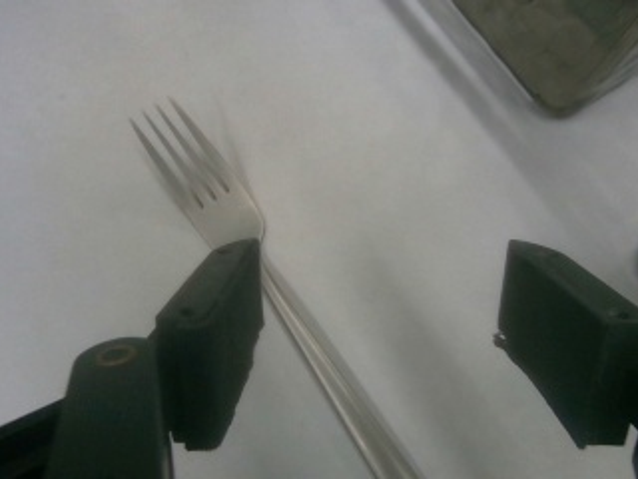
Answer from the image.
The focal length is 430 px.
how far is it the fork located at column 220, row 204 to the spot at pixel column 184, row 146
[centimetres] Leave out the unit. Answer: 3.0
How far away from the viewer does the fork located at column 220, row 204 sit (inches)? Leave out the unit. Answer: 6.8
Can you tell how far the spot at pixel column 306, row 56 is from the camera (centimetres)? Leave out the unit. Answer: 18.6
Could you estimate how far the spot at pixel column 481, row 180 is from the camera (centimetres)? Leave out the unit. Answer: 16.5
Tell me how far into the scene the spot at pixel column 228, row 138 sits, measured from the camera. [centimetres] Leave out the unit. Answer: 18.1
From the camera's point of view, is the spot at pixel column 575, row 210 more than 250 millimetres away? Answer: No.
